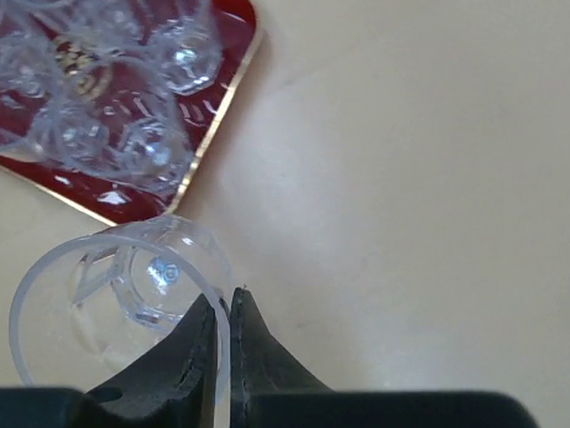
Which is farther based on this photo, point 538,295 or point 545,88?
point 545,88

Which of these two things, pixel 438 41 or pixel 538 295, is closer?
pixel 538 295

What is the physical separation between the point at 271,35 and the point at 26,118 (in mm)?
171

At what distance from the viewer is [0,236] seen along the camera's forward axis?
31.0 cm

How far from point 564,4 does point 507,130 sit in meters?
0.083

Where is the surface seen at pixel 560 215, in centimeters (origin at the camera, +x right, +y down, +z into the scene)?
(15.0, 0.1, 27.9)

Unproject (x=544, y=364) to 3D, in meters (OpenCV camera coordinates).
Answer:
(0.137, 0.080, 0.265)

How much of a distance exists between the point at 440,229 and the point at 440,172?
1.30 inches

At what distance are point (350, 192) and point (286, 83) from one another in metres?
0.080

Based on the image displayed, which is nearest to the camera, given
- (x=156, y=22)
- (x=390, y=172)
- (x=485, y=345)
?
(x=485, y=345)

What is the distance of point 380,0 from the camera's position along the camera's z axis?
0.315m

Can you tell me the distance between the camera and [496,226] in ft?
0.923

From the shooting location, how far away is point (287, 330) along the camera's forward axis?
0.281m

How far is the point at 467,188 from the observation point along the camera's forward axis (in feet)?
0.942

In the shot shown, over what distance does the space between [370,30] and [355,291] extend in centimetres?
16.1

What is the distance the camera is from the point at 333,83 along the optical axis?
0.307m

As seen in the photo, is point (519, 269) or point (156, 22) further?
point (156, 22)

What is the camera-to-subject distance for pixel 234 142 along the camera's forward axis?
30.6 cm

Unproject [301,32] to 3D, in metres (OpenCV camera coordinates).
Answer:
(0.010, -0.114, 0.316)

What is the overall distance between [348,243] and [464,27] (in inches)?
5.79

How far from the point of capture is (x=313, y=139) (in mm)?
302

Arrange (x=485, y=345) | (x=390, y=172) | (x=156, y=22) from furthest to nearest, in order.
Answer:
(x=156, y=22) → (x=390, y=172) → (x=485, y=345)

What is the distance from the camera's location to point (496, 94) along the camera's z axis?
29.6 cm
